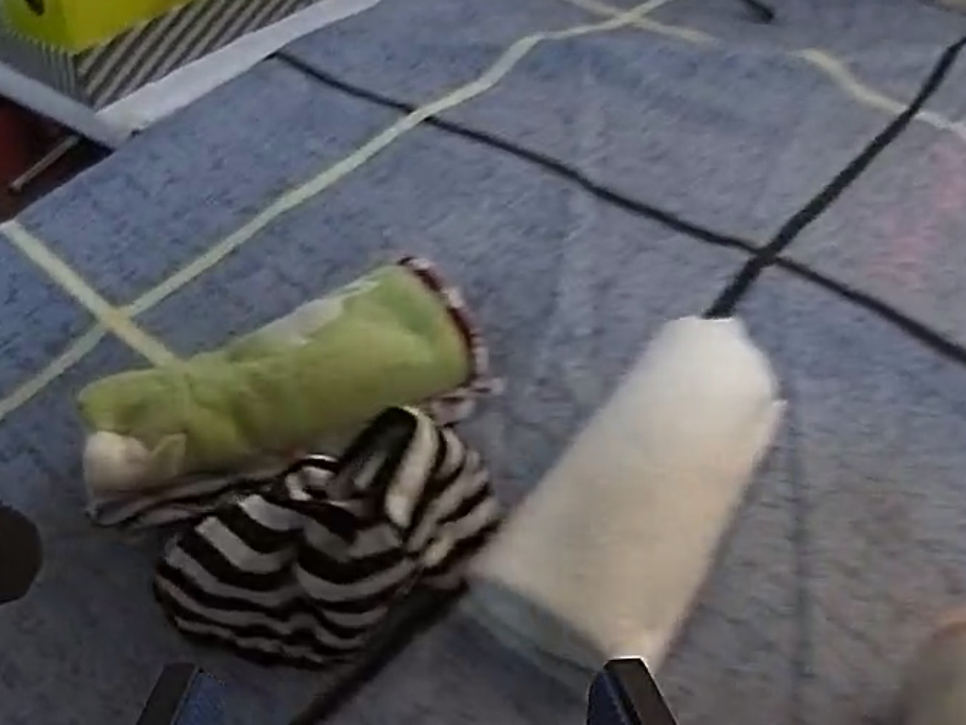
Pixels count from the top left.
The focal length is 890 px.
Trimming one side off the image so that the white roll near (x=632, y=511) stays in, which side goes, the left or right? left
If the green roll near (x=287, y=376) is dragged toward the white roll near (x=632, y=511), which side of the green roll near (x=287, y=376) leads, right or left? right
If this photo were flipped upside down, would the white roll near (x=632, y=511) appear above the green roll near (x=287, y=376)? yes
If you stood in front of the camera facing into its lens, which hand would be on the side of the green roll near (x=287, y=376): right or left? right
